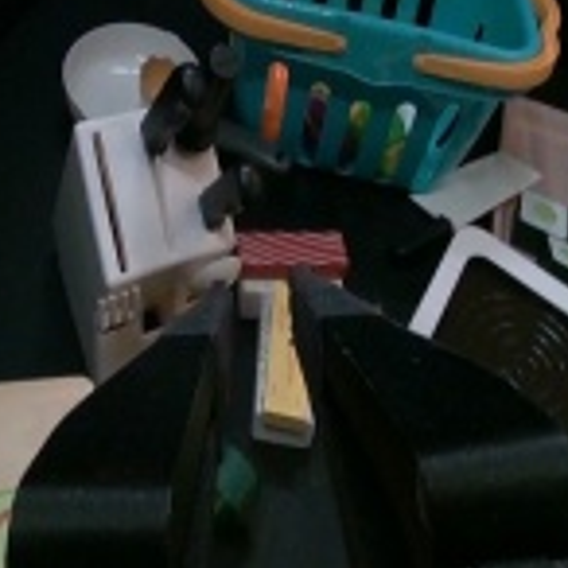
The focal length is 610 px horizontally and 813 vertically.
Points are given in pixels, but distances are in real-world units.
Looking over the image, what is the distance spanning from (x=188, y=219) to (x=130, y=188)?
3.2 cm

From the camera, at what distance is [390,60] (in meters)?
0.425

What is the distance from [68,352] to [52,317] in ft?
0.081

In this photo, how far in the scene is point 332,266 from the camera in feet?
1.431

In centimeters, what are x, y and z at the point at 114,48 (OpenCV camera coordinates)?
(-15.7, -16.4, 54.6)

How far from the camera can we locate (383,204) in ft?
1.729

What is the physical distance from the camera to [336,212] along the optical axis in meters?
0.511

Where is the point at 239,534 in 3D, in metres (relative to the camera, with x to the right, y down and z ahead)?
(-0.026, 0.107, 0.358)

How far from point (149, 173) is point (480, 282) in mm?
267

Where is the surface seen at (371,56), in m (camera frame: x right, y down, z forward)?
(0.062, -0.121, 0.425)

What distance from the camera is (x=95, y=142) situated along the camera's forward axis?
299 millimetres

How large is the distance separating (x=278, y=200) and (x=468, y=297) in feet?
0.524

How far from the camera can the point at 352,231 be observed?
503mm

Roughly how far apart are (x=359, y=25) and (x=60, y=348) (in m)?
0.258

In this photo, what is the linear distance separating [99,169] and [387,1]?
0.400 meters

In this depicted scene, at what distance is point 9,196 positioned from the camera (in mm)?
454

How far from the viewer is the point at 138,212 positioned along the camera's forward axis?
30.1cm

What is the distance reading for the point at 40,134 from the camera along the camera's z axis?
19.43 inches
